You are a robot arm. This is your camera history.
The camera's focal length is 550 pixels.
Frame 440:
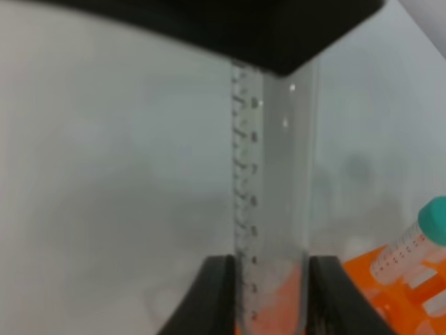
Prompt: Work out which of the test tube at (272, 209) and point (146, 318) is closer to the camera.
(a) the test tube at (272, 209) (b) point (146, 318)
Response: a

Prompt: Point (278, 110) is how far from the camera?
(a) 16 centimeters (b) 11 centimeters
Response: b

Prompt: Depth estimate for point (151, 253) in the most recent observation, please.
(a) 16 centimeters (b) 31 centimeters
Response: b

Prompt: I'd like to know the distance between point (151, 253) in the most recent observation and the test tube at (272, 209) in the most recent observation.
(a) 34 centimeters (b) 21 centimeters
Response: b

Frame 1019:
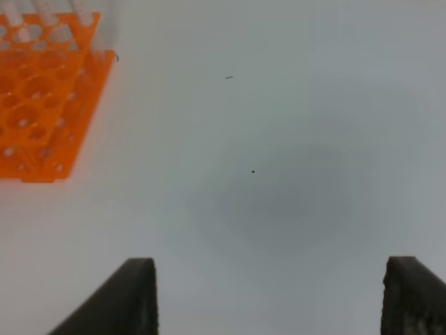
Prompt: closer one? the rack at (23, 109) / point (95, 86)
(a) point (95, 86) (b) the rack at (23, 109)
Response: b

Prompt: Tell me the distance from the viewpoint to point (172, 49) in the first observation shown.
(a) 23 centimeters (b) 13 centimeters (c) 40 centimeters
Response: c

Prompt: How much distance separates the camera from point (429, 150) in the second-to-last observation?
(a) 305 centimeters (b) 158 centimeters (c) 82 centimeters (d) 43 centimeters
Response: d

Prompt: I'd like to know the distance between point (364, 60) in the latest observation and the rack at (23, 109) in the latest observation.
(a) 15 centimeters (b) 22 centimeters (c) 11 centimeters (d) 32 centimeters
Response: d

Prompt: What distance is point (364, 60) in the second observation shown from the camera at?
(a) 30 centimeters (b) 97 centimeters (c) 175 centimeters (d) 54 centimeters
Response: d

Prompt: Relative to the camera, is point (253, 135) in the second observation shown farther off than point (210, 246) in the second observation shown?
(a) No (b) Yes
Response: b

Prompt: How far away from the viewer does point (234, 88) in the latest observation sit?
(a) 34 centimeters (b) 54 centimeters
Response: b

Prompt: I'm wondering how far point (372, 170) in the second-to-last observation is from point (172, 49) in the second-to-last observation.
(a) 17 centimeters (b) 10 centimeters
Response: a

